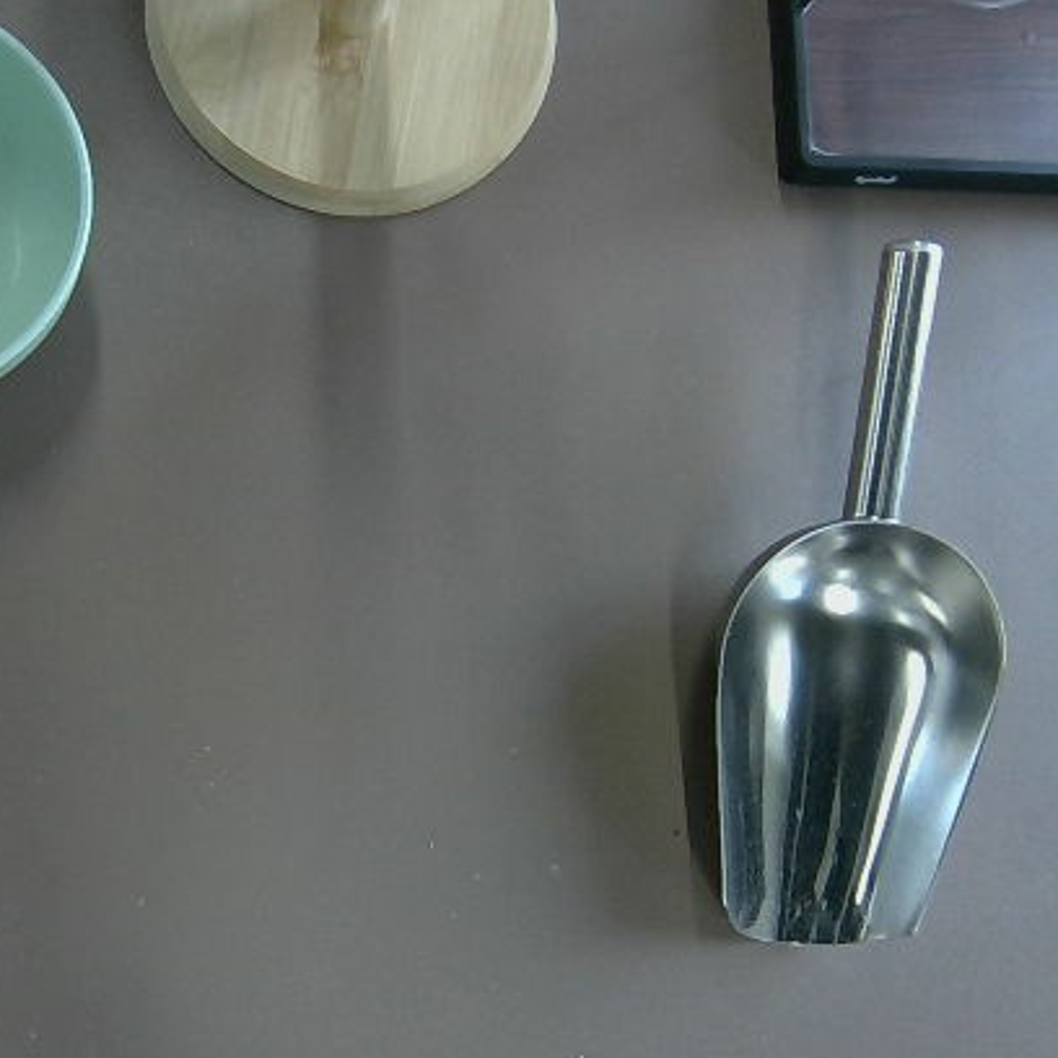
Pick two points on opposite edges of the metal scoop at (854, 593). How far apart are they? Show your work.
Actual size ≈ 8.3 cm
Opposite edges: (759, 570), (1003, 631)
Size in pixels = √((1003 - 759)² + (631 - 570)²) = 252 px
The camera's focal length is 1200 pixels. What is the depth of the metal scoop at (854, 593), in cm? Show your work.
Depth = focal length · actual size / size in pixels = 1200 · 8.3 / 252 = 39.5 cm
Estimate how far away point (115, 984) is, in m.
0.393
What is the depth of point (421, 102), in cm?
43.2
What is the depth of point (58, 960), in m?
0.392
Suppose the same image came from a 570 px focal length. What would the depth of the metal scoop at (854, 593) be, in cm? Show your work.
Depth = focal length · actual size / size in pixels = 570 · 8.3 / 252 = 18.8 cm
